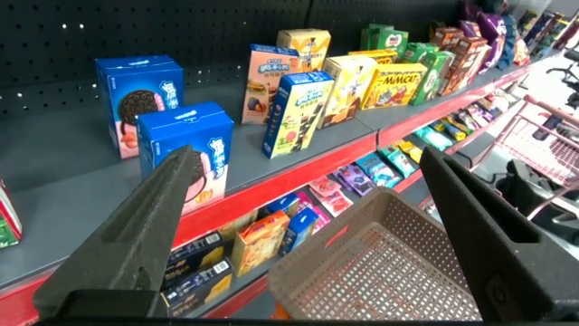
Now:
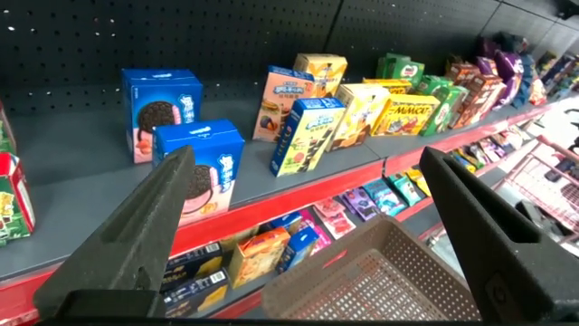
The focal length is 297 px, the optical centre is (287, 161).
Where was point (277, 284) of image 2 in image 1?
[282, 266]
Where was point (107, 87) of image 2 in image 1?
[82, 83]
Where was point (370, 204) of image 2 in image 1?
[366, 179]
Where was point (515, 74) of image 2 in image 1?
[498, 36]
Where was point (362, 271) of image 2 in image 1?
[365, 244]
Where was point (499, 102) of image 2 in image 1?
[485, 65]
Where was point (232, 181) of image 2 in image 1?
[226, 166]
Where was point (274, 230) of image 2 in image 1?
[273, 214]
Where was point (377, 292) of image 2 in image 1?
[382, 264]
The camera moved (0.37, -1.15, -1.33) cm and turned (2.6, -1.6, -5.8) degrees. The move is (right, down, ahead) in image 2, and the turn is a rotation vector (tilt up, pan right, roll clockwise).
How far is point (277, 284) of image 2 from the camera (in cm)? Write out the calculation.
Same point in image 1: (282, 266)
Lens distortion: small
Without the rotation = (282, 266) rotated by (-2.6, 1.6, 5.8) degrees = (279, 281)
Parallax in y = 281 - 284 = -3 px, too small to triangulate
Depth ≈ 46.7 cm
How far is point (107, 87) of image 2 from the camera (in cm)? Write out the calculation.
Same point in image 1: (82, 83)
Lens distortion: small
Without the rotation = (82, 83) rotated by (-2.6, 1.6, 5.8) degrees = (104, 79)
Parallax in y = 79 - 87 = -8 px, too small to triangulate
Depth ≈ 55.0 cm
